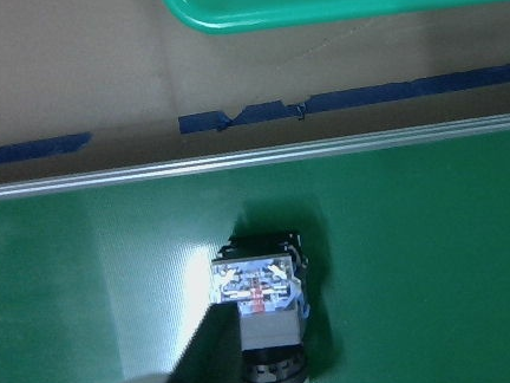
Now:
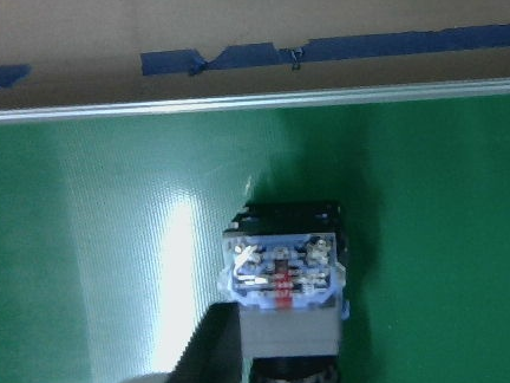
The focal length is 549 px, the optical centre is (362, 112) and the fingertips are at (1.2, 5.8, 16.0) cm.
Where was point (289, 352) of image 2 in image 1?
[265, 344]
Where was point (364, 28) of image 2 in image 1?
[353, 84]
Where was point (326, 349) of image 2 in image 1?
[291, 340]
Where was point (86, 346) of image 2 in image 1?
[118, 354]
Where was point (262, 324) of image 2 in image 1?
[244, 325]
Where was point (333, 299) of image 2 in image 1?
[293, 304]
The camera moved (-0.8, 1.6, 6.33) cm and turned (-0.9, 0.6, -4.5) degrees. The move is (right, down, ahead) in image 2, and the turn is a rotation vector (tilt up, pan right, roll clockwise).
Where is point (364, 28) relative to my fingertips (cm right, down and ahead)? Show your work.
Same point in image 1: (353, 84)
Lens distortion: small
Corrected for the turn = (353, 84) rotated by (0.9, -0.6, 4.5) degrees = (350, 75)
Disparity in y = 75 − 28 = 47 px
Pixels from centre = 75 − 112 = -37 px
Depth = (focal length × move down − pixels from centre × move ahead) / disparity = (549 × 1.6 − (-37) × 6.33) / 47 = (878.4 − (-234.21)) / 47 = 1112.61 / 47 = 23.7 cm
Right of the camera = (x − centre x) × depth / focal length = (364 − 362) × 23.7 / 549 = 0.1 cm
Down from the camera = (y − centre y) × depth / focal length = (28 − 112) × 23.7 / 549 = -3.6 cm
Offset = (right, down, depth) − fingertips = (0.1, -3.6, 23.7) − (1.2, 5.8, 16.0) = (-1.1, -9.4, 7.7) cm
Is that point where the fingertips would close? no
